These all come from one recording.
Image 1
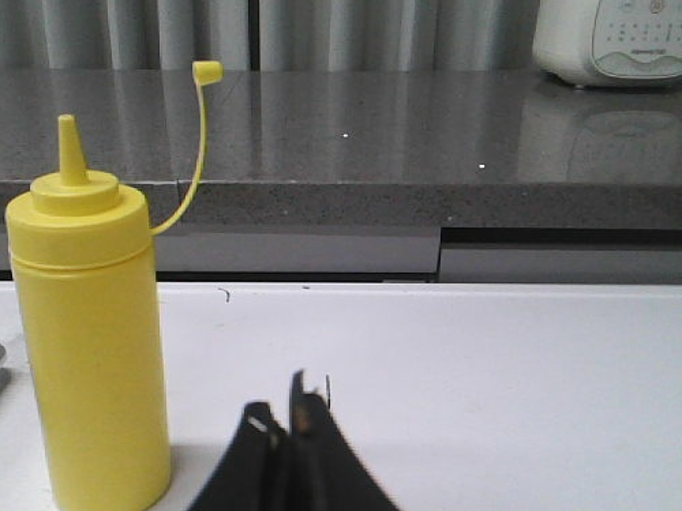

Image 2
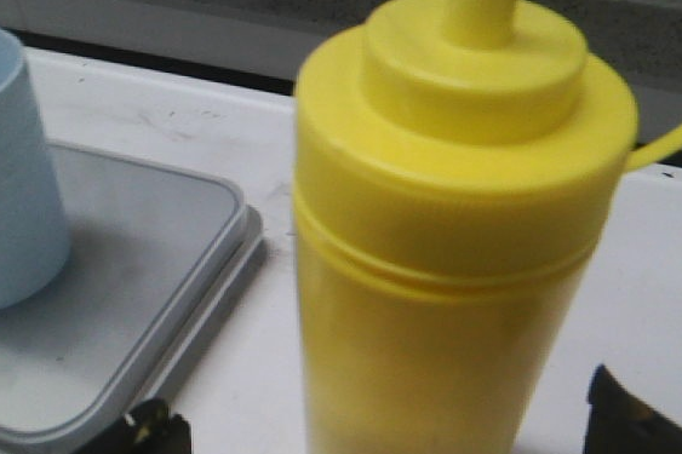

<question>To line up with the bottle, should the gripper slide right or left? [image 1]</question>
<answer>left</answer>
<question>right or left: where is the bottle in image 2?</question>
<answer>right</answer>
